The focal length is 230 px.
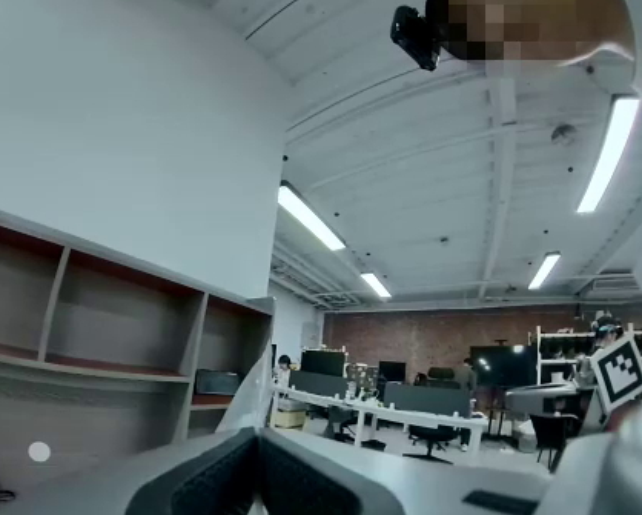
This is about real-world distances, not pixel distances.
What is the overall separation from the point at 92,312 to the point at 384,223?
313.6 centimetres

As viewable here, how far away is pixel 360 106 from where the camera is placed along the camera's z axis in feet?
5.761

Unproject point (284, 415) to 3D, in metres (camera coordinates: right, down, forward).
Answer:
(-0.381, 2.076, 2.590)

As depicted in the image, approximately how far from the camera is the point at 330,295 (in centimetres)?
537.3

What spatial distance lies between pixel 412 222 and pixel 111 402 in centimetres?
328.0

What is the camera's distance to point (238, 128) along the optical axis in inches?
36.17

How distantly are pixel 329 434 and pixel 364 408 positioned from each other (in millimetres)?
687

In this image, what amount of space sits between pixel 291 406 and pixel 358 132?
3128mm

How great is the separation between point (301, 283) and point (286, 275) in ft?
1.587

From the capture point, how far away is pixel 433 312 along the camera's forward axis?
5004mm

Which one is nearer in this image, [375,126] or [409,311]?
[375,126]

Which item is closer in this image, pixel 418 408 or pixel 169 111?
pixel 169 111

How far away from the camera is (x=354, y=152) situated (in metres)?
2.170

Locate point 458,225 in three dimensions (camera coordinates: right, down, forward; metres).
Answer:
(1.753, -0.455, 2.989)

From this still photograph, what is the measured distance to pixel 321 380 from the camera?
2517mm

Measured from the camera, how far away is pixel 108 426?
280mm

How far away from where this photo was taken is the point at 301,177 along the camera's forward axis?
2459 mm

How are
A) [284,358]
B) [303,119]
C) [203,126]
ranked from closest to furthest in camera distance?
[203,126], [303,119], [284,358]

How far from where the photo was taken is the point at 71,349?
0.274 meters

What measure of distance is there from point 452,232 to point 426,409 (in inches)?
87.58

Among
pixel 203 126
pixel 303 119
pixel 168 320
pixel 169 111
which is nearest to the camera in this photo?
pixel 168 320

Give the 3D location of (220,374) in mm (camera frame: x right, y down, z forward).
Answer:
(-284, 339, 572)

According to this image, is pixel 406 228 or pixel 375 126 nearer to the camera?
pixel 375 126
